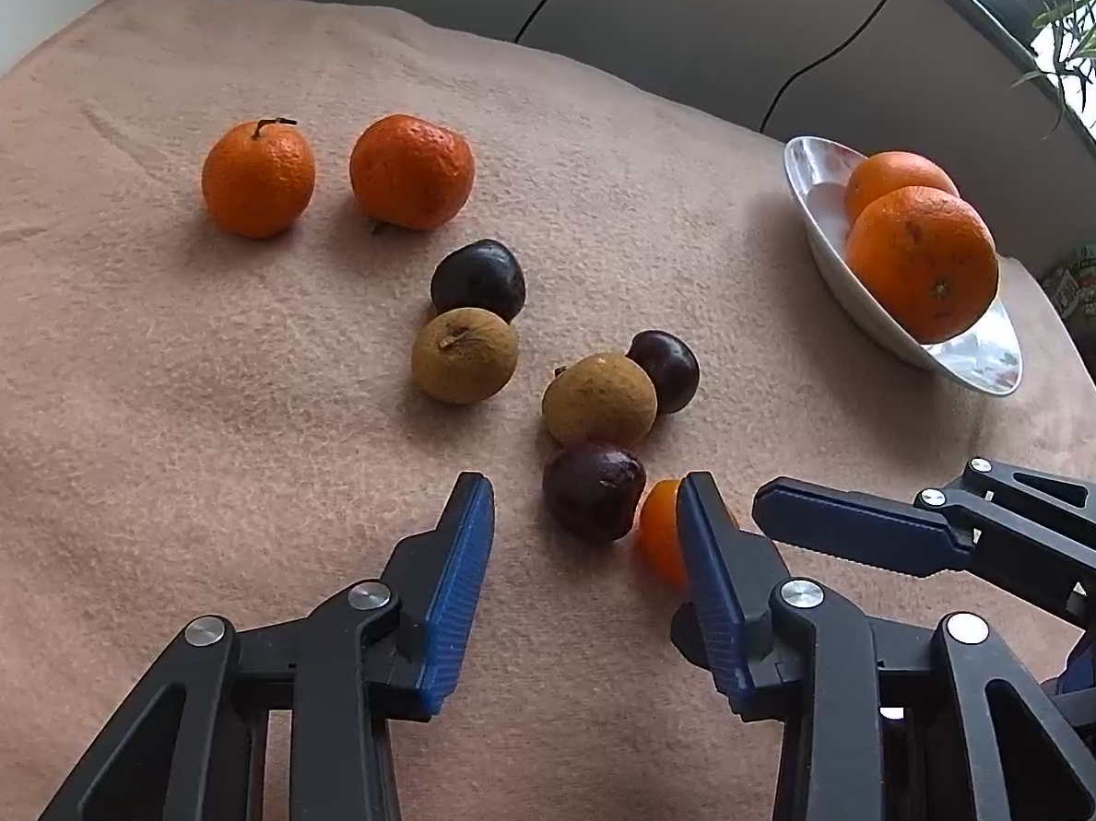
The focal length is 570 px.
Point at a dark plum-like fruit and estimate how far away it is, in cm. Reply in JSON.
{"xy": [661, 355], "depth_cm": 15.9}
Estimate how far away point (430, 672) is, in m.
0.066
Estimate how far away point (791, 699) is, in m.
0.064
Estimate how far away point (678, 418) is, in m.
0.173
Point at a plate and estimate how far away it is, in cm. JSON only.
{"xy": [984, 358], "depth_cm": 25.2}
